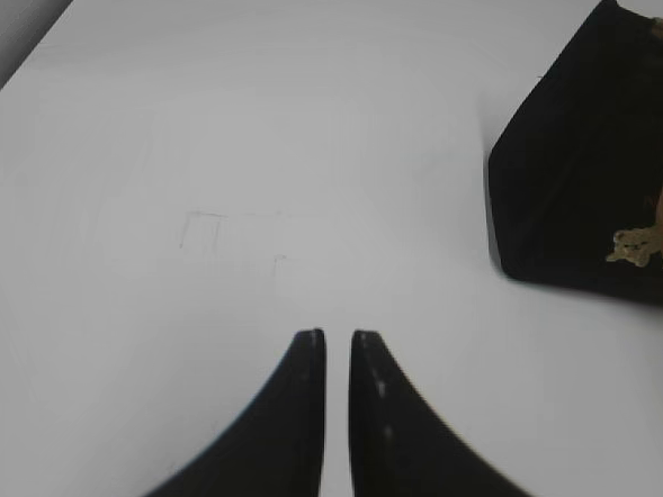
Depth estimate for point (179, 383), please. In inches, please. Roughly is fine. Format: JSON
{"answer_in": 14}
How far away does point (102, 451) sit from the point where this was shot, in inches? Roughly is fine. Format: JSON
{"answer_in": 13}
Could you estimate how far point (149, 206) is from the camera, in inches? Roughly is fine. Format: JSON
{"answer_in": 18}
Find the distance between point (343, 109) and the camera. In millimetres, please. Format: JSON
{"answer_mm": 574}
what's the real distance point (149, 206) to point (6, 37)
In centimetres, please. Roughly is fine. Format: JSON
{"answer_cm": 30}
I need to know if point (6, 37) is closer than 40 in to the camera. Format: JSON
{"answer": true}
